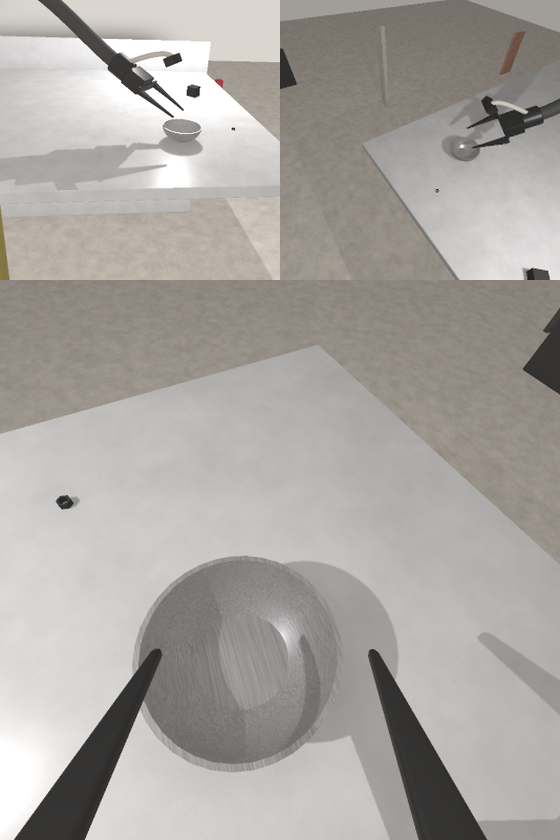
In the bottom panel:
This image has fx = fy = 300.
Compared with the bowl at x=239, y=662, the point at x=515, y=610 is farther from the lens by 34 mm.
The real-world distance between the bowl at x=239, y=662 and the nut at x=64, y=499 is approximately 189 mm.
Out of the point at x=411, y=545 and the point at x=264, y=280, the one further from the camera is the point at x=264, y=280.
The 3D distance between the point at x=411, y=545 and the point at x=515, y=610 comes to 84 mm.
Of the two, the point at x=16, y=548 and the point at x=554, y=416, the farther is the point at x=554, y=416.
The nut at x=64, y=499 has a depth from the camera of 238 mm.
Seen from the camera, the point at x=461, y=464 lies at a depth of 1400 mm.
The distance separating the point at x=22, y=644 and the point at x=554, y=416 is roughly 2301 mm.
